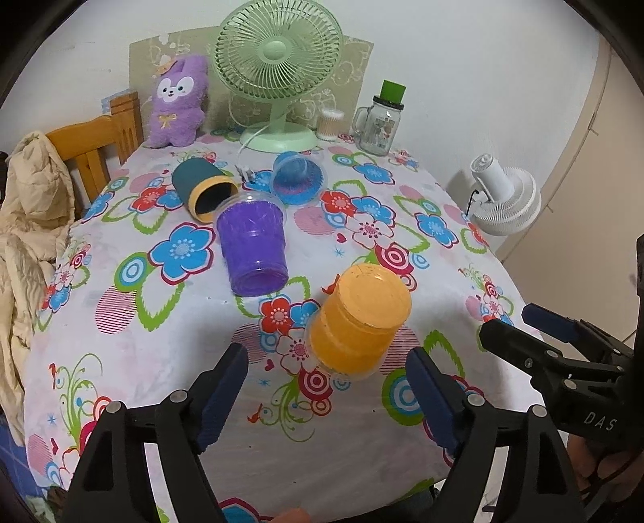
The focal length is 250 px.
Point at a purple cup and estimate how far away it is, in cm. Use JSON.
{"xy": [249, 220], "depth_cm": 20.9}
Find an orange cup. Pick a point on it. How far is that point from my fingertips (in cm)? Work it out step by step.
Where the fingertips would meet: at (323, 344), depth: about 13.1 cm
Orange cup: at (349, 336), depth: about 16.2 cm
Ahead = object depth - fingertip depth = 16.2 - 13.1 = 3.1 cm
Right of the fingertips: about 1.7 cm
Down from the fingertips: about 0.3 cm
Total distance = sqrt(ahead^2 + right^2 + down^2) = sqrt(3.1^2 + 1.7^2 + 0.3^2) = 3.5 cm
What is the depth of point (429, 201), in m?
0.435
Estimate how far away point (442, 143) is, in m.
0.662
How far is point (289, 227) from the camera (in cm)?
30.6
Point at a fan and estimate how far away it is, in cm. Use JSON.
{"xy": [513, 206], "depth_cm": 59.8}
